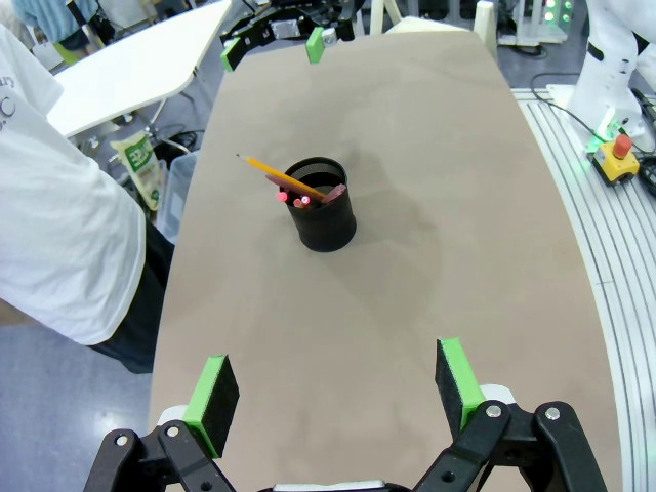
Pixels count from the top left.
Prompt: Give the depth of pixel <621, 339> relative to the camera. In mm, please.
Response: Close to 478 mm.

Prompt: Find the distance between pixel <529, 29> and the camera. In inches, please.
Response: I'd estimate 78.4 in.

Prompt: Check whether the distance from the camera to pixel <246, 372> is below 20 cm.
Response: no

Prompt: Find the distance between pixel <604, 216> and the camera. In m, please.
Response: Close to 0.589 m.

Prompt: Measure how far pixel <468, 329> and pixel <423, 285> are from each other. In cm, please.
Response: Roughly 8.0 cm.

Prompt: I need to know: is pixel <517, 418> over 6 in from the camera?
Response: no

